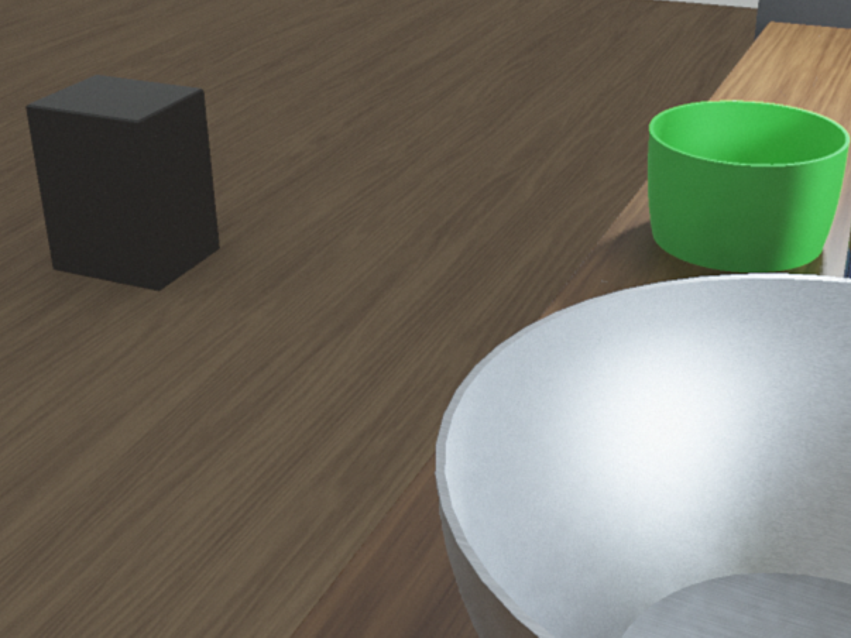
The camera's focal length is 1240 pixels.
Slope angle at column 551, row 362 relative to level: 79 deg
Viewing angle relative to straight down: 62 deg
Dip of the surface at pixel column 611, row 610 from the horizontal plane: 44 deg
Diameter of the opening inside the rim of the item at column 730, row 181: 9.4 centimeters
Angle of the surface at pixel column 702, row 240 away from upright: 9 deg
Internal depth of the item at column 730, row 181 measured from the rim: 5.3 centimeters
